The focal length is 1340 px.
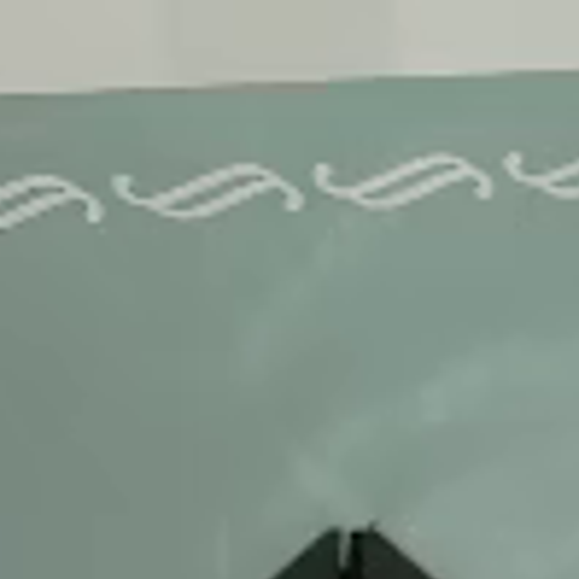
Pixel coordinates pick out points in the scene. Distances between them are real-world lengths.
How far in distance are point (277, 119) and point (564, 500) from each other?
10.5 cm

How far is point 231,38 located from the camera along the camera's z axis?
9.70 inches

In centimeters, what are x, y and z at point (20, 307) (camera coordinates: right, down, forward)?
(-5.1, 0.3, 25.8)

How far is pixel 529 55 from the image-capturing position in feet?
0.83

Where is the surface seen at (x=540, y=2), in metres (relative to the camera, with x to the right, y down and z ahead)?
(0.047, -0.054, 0.251)

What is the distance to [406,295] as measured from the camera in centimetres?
26.7

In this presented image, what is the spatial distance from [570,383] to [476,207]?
4.4cm

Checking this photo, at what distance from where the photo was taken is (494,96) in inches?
10.07

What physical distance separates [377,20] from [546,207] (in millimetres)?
51

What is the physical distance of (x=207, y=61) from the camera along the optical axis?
0.812 ft

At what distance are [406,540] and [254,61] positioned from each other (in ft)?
0.35

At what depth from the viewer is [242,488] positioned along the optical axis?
0.908 feet

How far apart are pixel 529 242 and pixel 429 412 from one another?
0.134 ft

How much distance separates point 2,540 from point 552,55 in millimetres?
146

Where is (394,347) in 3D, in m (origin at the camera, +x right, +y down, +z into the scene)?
(0.021, 0.012, 0.271)

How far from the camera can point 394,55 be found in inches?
9.89

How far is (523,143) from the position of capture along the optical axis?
26.0 centimetres

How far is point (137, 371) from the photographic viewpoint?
0.27 meters
